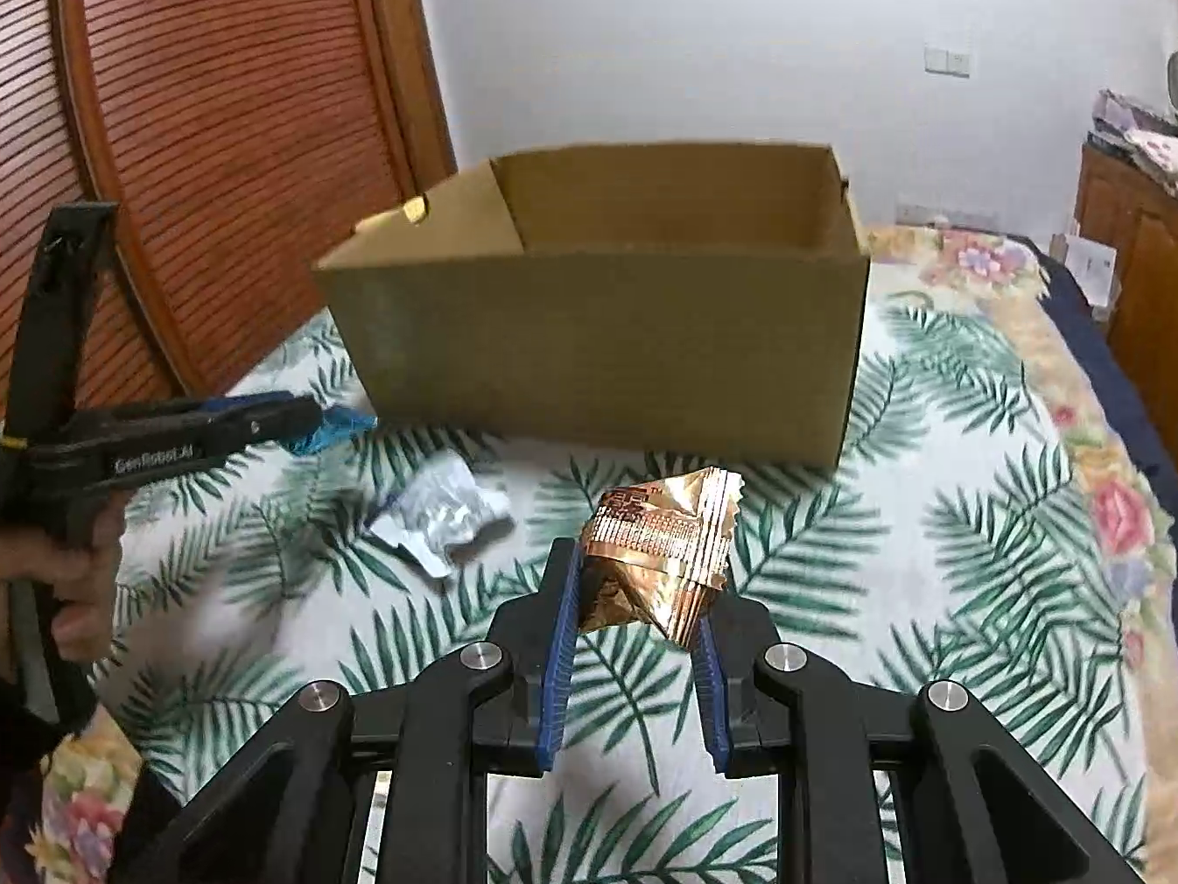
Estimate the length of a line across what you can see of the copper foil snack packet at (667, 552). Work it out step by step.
Real size ≈ 2.8 cm
Edge pixels: (581, 539), (727, 561)
Apparent size = sqrt((727 - 581)^2 + (561 - 539)^2) = 148 px
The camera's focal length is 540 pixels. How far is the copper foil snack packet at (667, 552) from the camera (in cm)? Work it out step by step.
Depth = focal length * real size / apparent size = 540 * 2.8 / 148 = 10.2 cm
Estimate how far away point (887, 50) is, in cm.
137.2
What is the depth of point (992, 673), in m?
0.171
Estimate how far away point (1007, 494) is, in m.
0.240
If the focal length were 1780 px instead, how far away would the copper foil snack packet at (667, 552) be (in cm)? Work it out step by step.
Depth = focal length * real size / apparent size = 1780 * 2.8 / 148 = 33.7 cm
